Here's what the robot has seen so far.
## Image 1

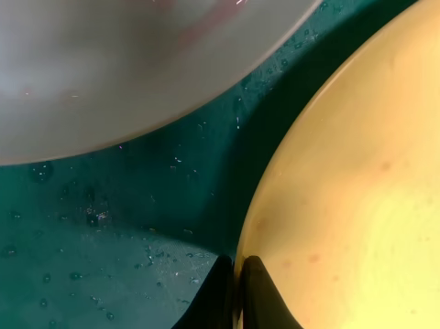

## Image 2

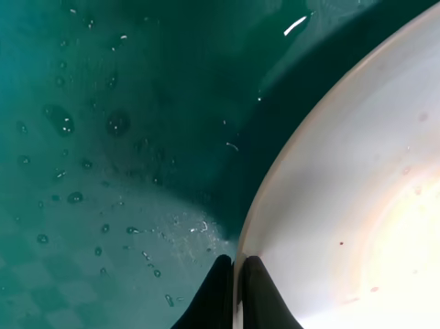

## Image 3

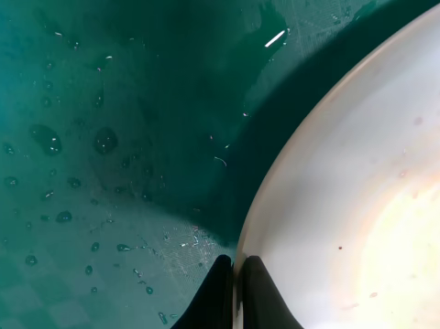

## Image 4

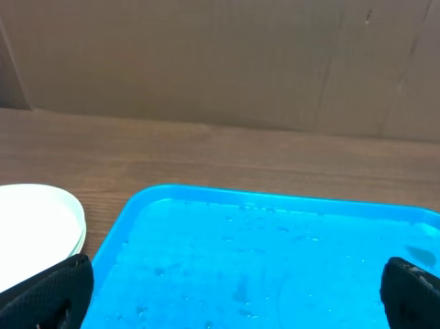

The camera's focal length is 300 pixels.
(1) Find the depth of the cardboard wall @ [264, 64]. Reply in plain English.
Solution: I'd estimate 54.9 cm.
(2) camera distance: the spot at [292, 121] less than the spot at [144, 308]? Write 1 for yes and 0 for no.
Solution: 0
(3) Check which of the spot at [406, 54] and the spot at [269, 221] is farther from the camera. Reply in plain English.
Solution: The farther one is the spot at [406, 54].
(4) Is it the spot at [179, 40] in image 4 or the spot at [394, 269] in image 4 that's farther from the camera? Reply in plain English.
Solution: I think the spot at [179, 40] in image 4.
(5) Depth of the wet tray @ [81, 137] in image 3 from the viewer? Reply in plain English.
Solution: 8.9 cm, roughly.
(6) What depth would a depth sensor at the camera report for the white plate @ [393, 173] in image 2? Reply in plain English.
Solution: Estimated at 9.5 cm.
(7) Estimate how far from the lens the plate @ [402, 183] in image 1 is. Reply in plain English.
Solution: Depth: 9.4 cm.
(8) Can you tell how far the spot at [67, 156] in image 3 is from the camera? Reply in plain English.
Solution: 9.2 cm.
